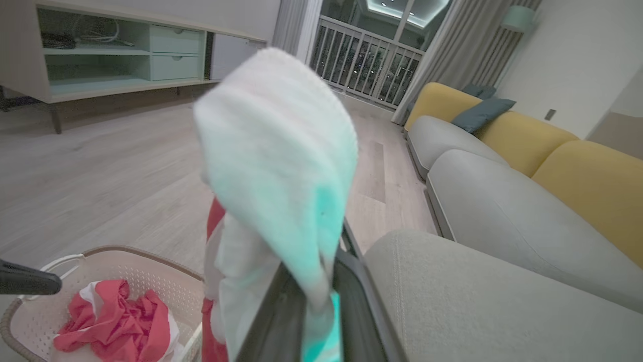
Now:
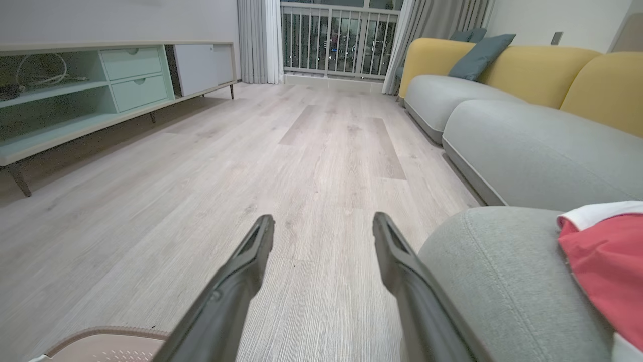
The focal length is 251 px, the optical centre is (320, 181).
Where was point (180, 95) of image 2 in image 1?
[207, 78]
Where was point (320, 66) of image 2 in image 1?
[341, 82]
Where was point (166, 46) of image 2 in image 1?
[208, 33]
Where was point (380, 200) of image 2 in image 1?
[357, 213]
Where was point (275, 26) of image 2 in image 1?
[310, 33]
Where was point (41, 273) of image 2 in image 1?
[66, 200]
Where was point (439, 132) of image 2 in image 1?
[426, 170]
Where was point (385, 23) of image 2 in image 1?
[409, 59]
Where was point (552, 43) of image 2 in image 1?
[546, 118]
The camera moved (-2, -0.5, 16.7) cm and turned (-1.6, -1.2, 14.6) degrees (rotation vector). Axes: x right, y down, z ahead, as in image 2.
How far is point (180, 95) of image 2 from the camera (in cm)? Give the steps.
Match in image 1: (207, 78)
Lens distortion: small
With the camera's turn undone = (207, 78) rotated by (1.6, 1.2, -14.6) degrees = (189, 102)
Shift in x = 189 - 180 = 9 px, too small to triangulate
Depth by eye ≈ 170.9 cm
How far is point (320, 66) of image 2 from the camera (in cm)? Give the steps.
Match in image 1: (341, 82)
Lens distortion: small
With the camera's turn undone = (341, 82) rotated by (1.6, 1.2, -14.6) degrees = (320, 71)
Shift in y = 71 - 66 = 5 px, too small to triangulate
Depth by eye ≈ 385.0 cm
